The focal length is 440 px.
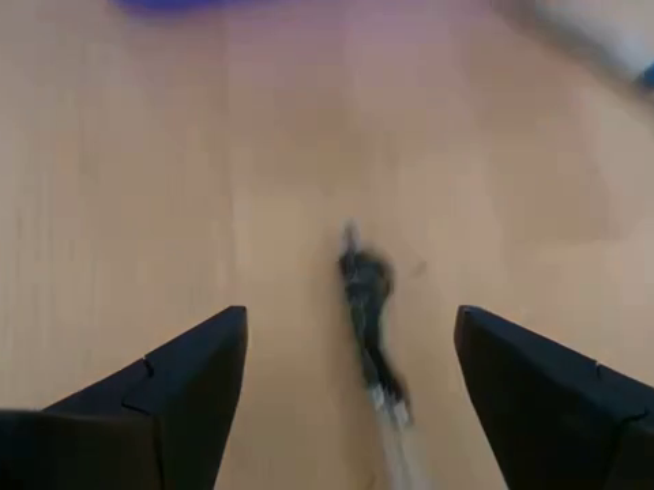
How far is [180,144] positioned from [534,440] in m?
0.144

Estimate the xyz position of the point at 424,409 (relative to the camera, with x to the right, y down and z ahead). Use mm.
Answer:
(32, 54, 146)

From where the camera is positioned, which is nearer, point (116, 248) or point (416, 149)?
point (116, 248)

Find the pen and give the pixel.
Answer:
(371,320)

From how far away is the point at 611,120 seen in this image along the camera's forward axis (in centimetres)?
18.9

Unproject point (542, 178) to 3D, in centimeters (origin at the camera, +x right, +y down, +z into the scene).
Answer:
(8.4, -2.6, 17.7)

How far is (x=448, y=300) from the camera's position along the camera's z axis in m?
0.157

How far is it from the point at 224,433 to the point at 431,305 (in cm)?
9.1

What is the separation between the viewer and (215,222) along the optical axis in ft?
0.514

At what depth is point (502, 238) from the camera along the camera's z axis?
16.7 cm

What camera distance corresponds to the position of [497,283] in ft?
0.529

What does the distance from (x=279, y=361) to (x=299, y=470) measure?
3.4 centimetres

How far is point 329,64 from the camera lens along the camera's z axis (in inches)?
7.17

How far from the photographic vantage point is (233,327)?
9.2 centimetres

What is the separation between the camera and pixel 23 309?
13.9 centimetres

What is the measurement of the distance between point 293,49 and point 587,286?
145 mm

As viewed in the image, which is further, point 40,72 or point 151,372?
point 40,72

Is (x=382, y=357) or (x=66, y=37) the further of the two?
(x=66, y=37)
